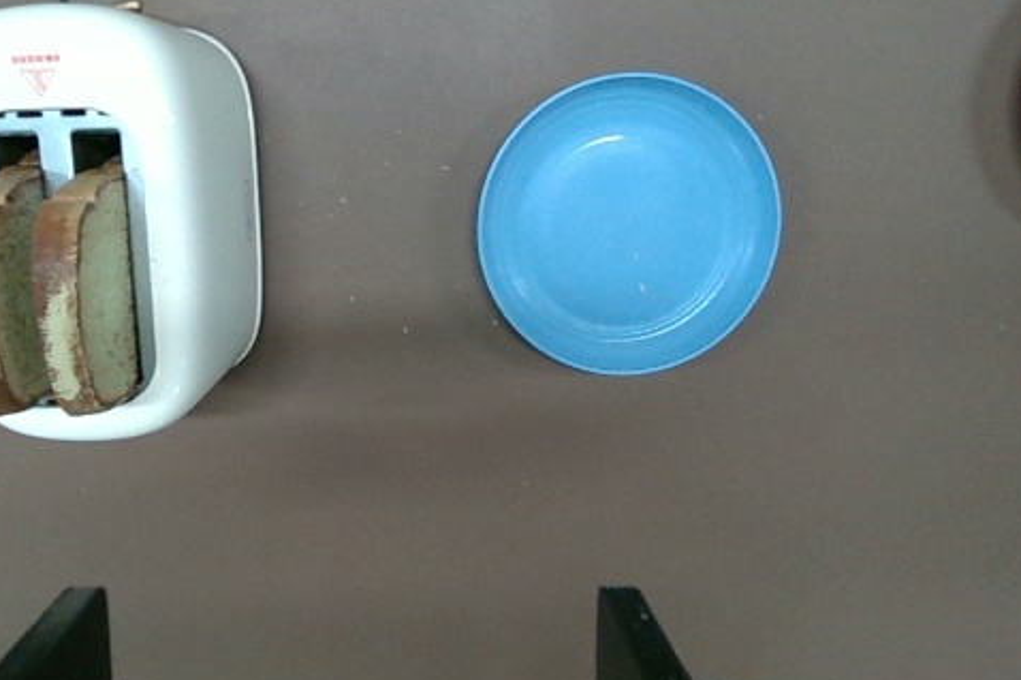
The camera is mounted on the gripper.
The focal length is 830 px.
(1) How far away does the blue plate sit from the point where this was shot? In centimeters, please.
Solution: approximately 55.6 centimeters
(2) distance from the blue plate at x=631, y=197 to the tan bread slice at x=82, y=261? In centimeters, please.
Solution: approximately 35.7 centimeters
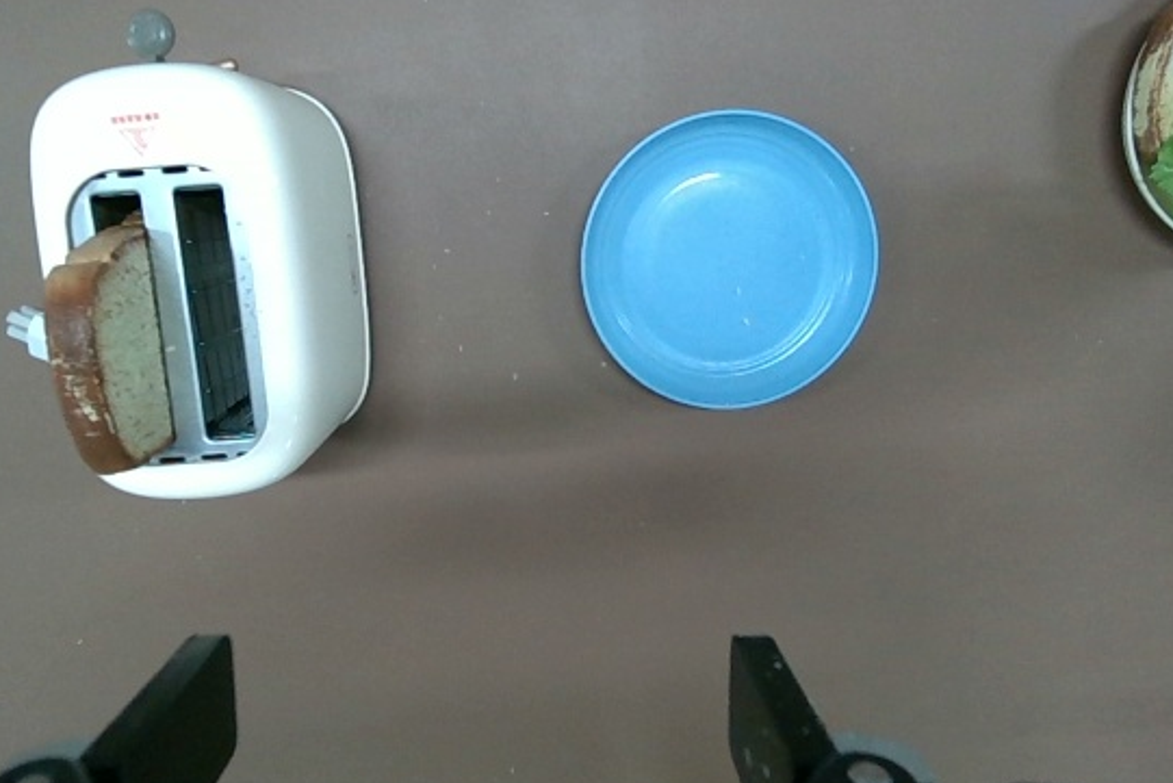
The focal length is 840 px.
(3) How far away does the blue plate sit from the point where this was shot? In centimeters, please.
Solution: approximately 57.2 centimeters
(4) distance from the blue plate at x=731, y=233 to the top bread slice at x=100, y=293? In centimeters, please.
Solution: approximately 38.7 centimeters
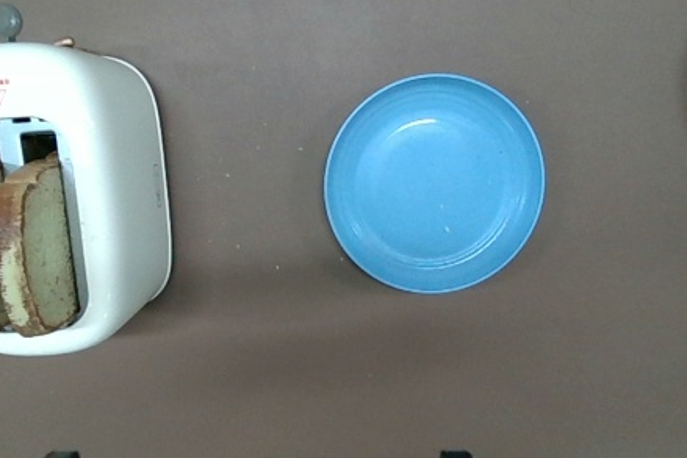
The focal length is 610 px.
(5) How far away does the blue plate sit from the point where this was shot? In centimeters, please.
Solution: approximately 56.3 centimeters
